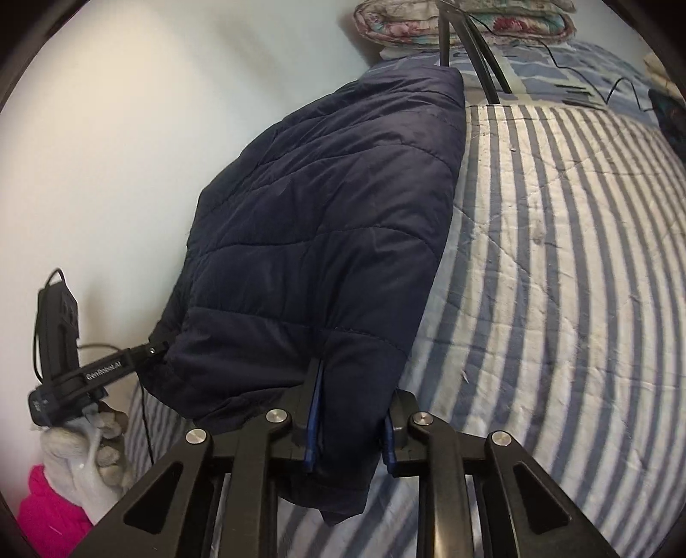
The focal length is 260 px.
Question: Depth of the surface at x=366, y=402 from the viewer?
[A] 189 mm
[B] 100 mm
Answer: B

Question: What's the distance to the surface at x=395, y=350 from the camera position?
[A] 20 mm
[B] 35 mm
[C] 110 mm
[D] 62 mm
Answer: C

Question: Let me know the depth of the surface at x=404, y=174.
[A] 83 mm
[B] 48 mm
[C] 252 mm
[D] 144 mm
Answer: D

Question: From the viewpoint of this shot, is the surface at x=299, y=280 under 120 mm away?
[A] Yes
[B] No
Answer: B

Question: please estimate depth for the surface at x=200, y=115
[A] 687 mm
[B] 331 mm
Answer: B

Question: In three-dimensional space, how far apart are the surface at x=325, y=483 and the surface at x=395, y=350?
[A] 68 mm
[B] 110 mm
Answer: A

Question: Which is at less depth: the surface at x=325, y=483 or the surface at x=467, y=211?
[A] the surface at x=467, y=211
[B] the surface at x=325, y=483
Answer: B

